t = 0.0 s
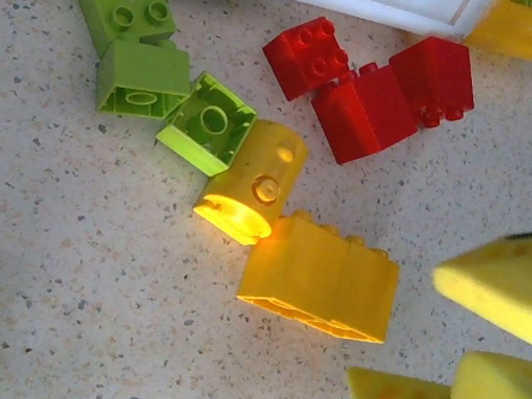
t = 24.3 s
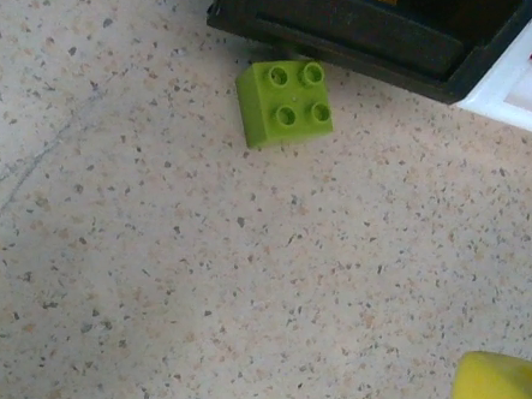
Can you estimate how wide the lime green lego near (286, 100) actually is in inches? 1.4 inches
